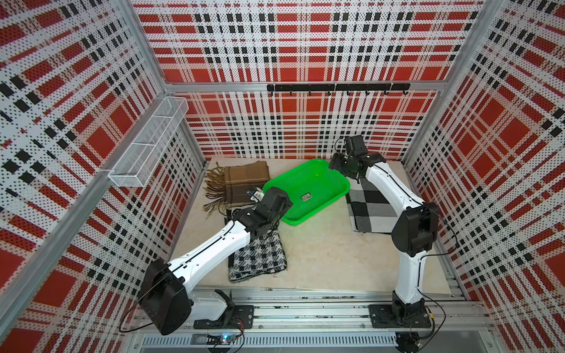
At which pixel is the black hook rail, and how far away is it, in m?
(387, 88), 0.905 m
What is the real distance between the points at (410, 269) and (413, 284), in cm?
5.7
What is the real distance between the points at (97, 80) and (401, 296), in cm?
109.4
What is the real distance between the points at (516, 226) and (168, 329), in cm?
95.9
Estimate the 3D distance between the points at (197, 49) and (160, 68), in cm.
17.7
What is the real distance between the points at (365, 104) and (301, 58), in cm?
37.0
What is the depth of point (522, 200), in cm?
63.6
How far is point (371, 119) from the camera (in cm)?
108.7
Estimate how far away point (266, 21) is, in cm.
74.8
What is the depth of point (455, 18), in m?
0.75
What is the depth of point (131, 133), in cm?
73.6
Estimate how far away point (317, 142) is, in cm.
121.3
